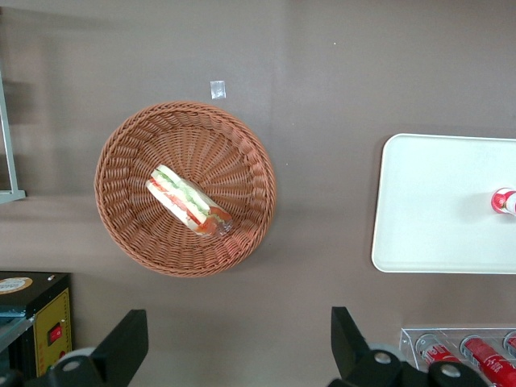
- Left or right of the claw is the basket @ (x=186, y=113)?
(A) left
(B) right
- (A) left
- On which side, left or right, of the fingers is the sandwich?
(A) left
(B) right
- (A) left
- How far forward must the end effector still travel before its fingertips draw even with the sandwich?
(A) 30.8 cm
(B) 62.6 cm
(C) 15.1 cm
(D) 127.4 cm
- (A) 30.8 cm
- tcp to the basket along the approach axis, how far
(A) 67.9 cm
(B) 36.4 cm
- (B) 36.4 cm
- Is it an upward or downward move in the gripper's image to point at the basket?
(A) up
(B) down
- (A) up
